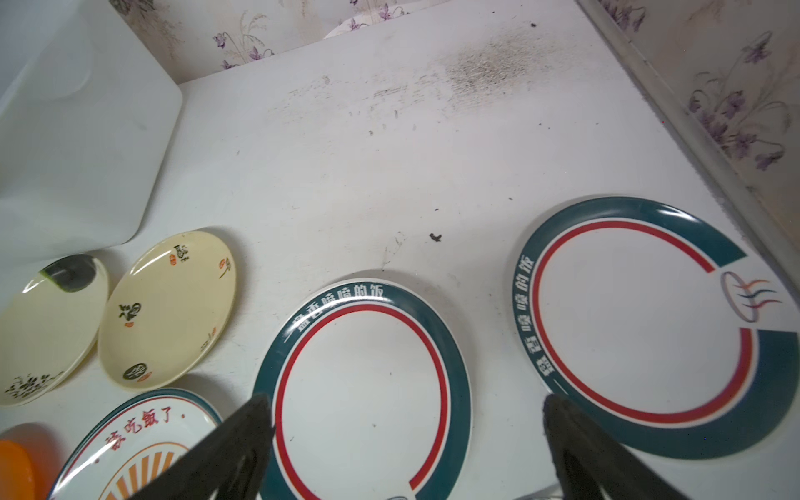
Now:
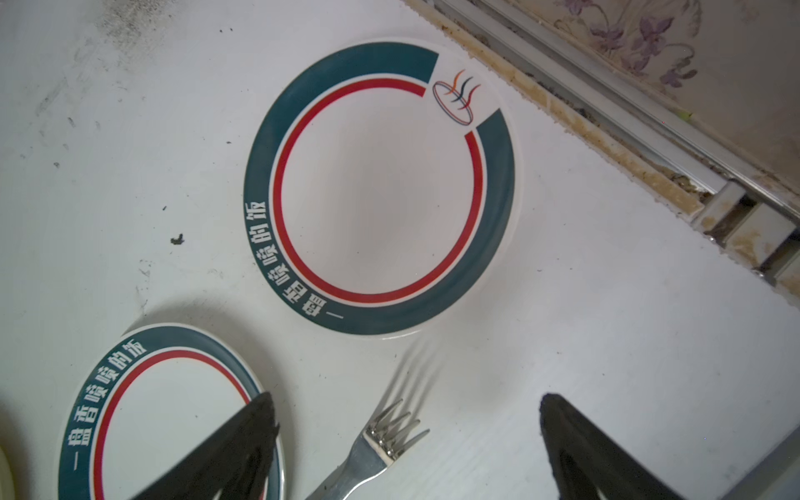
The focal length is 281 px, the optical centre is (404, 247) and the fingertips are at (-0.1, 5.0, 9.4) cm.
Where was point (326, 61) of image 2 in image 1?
[637, 200]
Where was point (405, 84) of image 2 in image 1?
[696, 255]
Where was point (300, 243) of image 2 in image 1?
[545, 310]
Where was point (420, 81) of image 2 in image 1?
[713, 262]
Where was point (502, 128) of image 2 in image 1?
[790, 349]
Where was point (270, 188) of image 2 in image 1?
[541, 254]
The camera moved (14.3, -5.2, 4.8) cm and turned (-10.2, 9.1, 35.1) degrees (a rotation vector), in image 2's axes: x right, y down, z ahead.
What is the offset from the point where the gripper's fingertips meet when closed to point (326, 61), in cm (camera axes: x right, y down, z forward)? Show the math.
Match in image 1: (637, 200)
Lens distortion: small
Without the rotation = (637, 200) rotated by (10.2, -9.1, -35.1) degrees = (508, 43)
Parallax in x = 508 − 326 = 182 px
Pixels from centre = 508 − 404 = 104 px
Depth = (focal length × move right − pixels from centre × move ahead) ÷ parallax = (281 × 14.3 − 104 × 4.8) ÷ 182 = (4018.3 − 499.2) ÷ 182 = 3519.1 ÷ 182 = 19.3 cm
Right of the camera ≈ -5.5 cm
Down from the camera ≈ -12.0 cm
From the fingertips = (right, down, depth) − fingertips = (-5.5, -12.0, 19.3) − (-0.1, 5.0, 9.4) = (-5.4, -17.0, 9.9) cm
Would closing now pinch that exact spot? no
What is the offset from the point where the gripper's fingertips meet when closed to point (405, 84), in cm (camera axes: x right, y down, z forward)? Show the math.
Match in image 1: (696, 255)
Lens distortion: small
Without the rotation = (696, 255) rotated by (10.2, -9.1, -35.1) degrees = (575, 64)
Parallax in x = 575 − 405 = 170 px
Pixels from centre = 575 − 404 = 171 px
Depth = (focal length × move right − pixels from centre × move ahead) ÷ parallax = (281 × 14.3 − 171 × 4.8) ÷ 170 = (4018.3 − 820.8) ÷ 170 = 3197.5 ÷ 170 = 18.8 cm
Right of the camera ≈ 0.0 cm
Down from the camera ≈ -10.2 cm
From the fingertips = (right, down, depth) − fingertips = (0.0, -10.2, 18.8) − (-0.1, 5.0, 9.4) = (0.1, -15.2, 9.4) cm
Would closing now pinch that exact spot? no
